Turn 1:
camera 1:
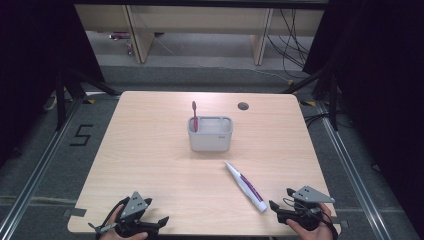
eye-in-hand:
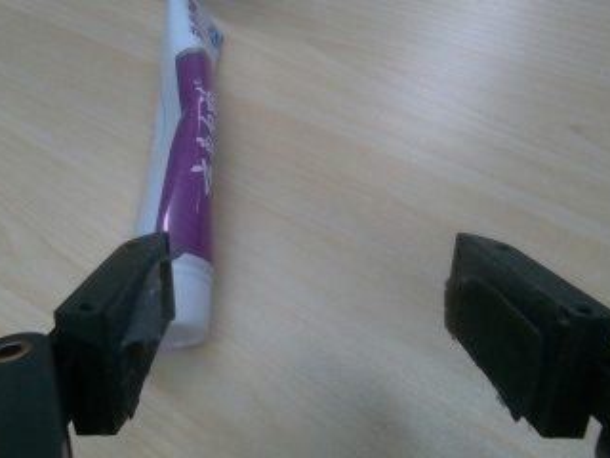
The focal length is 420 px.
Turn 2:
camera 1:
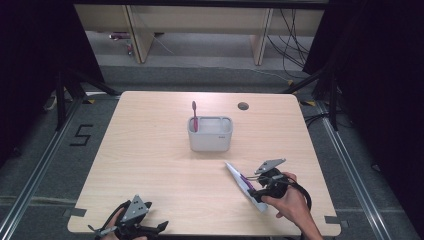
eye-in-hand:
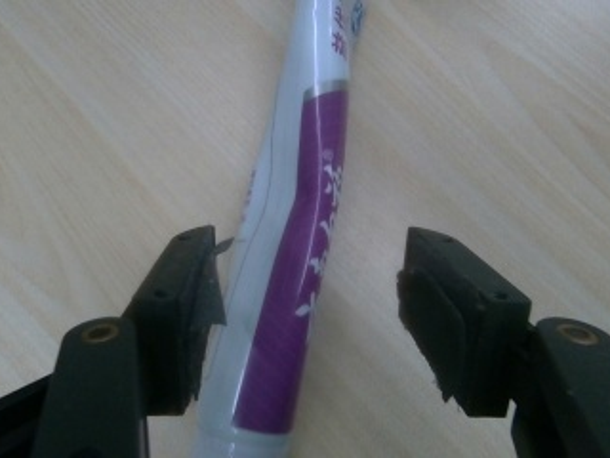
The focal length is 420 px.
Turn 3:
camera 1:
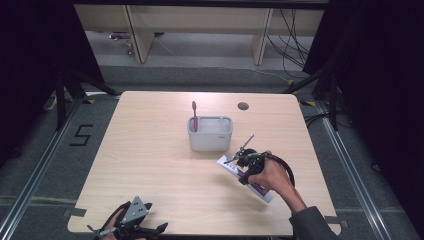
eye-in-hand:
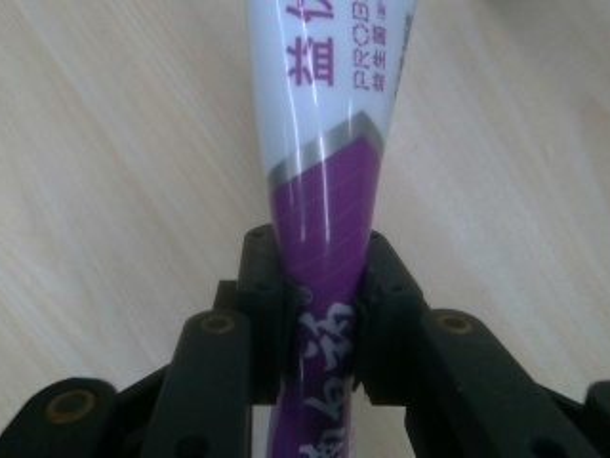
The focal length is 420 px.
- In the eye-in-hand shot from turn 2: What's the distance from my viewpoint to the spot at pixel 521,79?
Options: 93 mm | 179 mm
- 179 mm
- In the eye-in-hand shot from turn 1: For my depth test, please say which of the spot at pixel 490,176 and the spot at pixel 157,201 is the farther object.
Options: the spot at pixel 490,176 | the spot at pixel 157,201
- the spot at pixel 490,176
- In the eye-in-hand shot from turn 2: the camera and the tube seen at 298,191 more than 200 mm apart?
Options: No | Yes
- No
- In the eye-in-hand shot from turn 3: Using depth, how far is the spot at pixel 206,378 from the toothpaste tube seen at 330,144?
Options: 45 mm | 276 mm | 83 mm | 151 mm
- 45 mm
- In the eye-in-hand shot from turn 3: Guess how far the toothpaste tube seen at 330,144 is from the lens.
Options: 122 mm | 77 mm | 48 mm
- 77 mm
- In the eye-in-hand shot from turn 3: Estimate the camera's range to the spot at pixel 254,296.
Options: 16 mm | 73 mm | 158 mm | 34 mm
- 73 mm
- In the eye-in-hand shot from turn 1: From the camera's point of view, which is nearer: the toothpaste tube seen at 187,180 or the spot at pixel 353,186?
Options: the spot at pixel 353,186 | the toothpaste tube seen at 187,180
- the toothpaste tube seen at 187,180
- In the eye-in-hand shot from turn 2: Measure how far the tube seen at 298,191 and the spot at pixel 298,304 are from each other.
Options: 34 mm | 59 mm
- 34 mm
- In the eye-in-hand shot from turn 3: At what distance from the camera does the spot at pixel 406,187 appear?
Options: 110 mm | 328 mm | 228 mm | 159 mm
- 159 mm
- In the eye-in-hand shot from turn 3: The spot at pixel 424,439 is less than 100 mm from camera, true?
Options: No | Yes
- Yes
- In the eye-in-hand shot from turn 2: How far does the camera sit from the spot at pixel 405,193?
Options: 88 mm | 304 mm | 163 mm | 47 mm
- 163 mm
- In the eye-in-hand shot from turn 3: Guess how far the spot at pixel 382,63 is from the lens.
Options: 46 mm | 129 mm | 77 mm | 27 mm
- 77 mm
